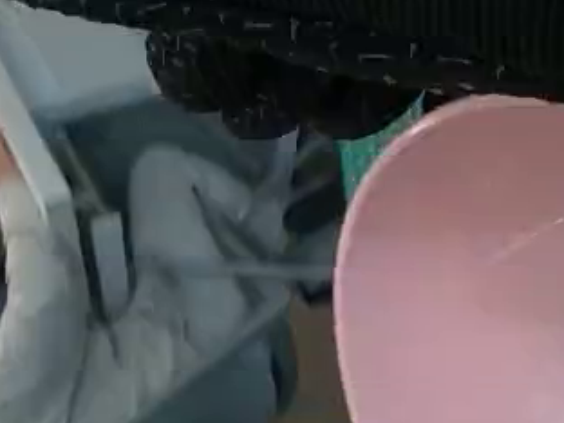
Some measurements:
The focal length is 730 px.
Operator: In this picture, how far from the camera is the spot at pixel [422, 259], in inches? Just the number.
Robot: 7.1
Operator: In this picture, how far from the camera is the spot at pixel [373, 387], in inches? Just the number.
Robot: 7.7
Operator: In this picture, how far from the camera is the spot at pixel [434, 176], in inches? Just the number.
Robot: 6.2
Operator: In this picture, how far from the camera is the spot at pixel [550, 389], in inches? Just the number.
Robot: 7.6
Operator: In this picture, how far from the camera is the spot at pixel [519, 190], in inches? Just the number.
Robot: 6.2
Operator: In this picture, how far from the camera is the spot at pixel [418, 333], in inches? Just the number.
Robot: 7.5
